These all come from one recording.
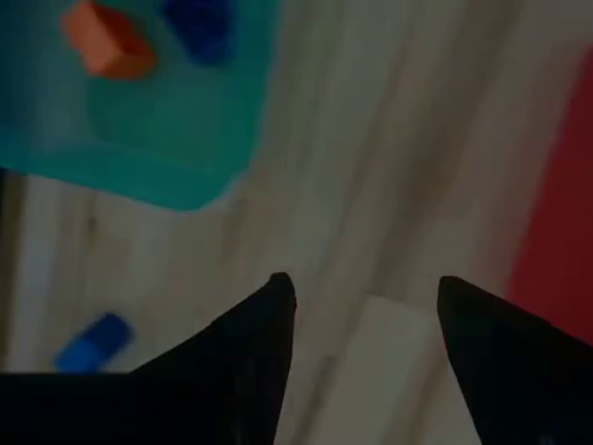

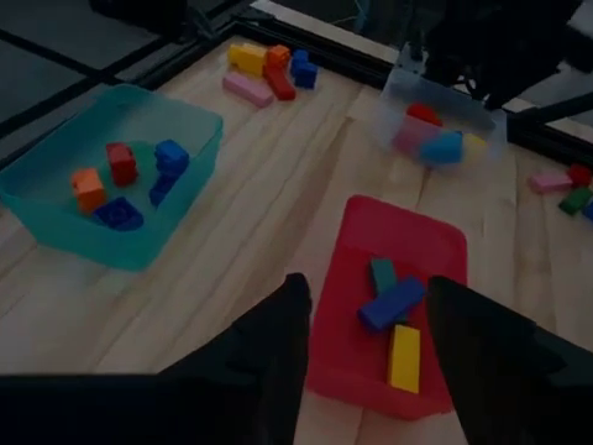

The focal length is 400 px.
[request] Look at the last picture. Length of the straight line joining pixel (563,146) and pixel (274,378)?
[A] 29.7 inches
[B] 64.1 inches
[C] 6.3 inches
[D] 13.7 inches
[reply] [A] 29.7 inches
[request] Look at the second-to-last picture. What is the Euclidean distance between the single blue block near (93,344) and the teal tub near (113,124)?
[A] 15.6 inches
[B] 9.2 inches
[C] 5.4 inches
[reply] [C] 5.4 inches
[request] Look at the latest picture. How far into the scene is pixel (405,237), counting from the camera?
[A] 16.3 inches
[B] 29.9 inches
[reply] [A] 16.3 inches
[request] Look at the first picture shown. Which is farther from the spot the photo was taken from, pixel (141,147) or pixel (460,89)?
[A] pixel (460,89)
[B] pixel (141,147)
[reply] [B] pixel (141,147)
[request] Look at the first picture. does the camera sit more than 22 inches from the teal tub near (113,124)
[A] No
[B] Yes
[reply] [A] No
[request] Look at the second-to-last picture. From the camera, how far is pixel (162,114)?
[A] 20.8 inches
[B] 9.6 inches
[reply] [B] 9.6 inches
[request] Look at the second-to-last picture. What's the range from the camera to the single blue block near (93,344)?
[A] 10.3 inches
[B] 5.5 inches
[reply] [A] 10.3 inches
